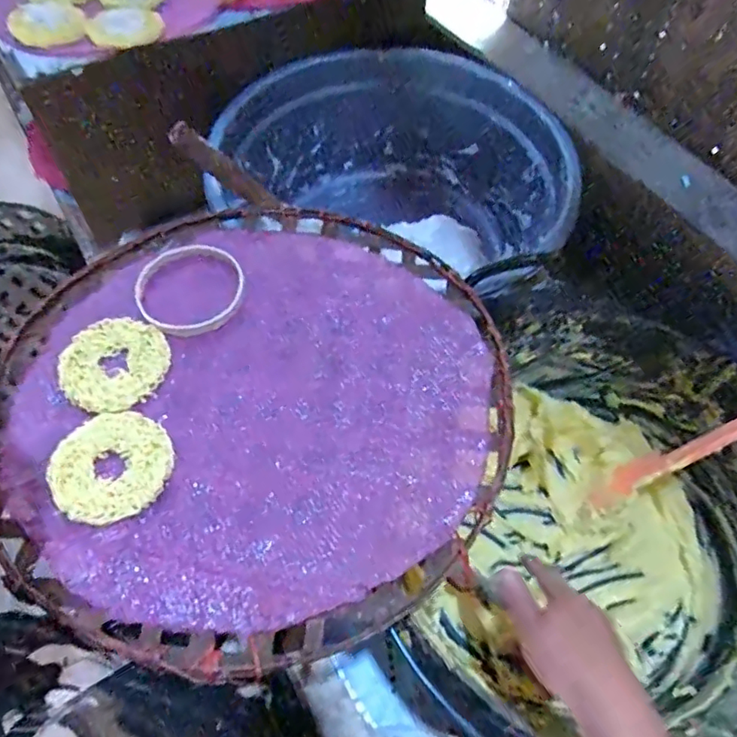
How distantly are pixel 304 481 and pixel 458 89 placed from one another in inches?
23.76

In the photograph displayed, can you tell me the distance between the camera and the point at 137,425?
1.371 ft

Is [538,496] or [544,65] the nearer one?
[538,496]

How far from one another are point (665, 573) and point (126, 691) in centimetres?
51.5

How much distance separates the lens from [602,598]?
1.877 ft

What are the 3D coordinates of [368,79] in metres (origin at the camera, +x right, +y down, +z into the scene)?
(0.000, -0.383, 0.762)

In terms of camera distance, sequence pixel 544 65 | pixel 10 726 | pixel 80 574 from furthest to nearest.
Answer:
pixel 544 65, pixel 80 574, pixel 10 726

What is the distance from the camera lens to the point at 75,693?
10.75 inches

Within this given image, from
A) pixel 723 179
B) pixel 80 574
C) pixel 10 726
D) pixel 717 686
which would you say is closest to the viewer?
pixel 10 726

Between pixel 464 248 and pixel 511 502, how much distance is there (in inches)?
12.10

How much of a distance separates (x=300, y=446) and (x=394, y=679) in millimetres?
262

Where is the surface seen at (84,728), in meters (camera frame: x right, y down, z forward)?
(-0.126, 0.159, 0.255)

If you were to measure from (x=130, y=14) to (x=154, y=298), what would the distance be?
391mm

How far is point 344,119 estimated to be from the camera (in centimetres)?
79.8

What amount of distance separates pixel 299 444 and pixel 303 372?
6.2 centimetres

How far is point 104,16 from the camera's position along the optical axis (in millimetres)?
648

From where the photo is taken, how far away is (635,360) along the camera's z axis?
601 millimetres

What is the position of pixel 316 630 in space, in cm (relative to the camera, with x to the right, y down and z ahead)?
(-3.2, 15.9, 34.9)

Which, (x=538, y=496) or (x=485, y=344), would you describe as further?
(x=538, y=496)

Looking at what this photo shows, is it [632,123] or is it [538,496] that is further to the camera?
[632,123]

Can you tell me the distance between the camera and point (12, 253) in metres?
1.432

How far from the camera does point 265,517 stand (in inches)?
15.32

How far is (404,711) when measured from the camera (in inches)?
20.17
